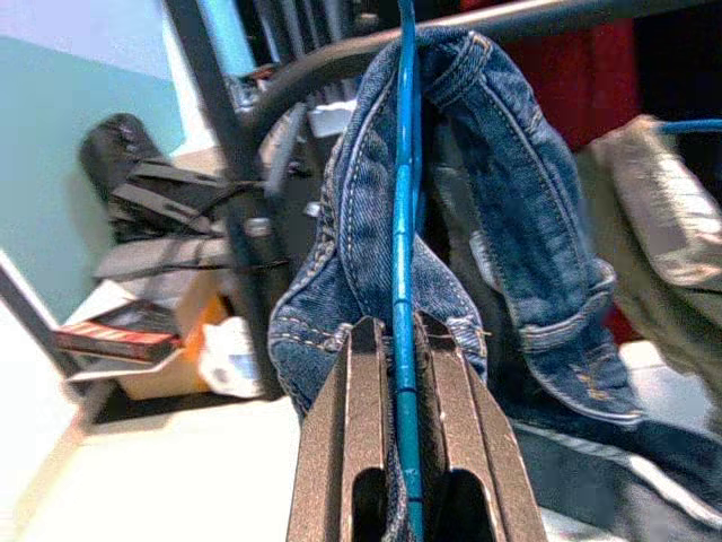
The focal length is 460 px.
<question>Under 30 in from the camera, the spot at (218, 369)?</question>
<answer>no</answer>
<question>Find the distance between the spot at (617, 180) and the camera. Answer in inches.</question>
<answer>12.0</answer>
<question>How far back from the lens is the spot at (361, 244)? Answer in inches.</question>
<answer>5.1</answer>
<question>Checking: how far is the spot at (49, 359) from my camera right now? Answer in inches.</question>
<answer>41.9</answer>
